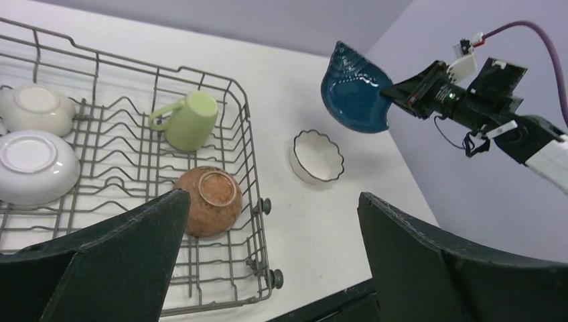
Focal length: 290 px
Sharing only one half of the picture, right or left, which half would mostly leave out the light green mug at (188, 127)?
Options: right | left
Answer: right
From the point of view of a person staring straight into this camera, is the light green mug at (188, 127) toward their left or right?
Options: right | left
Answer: right
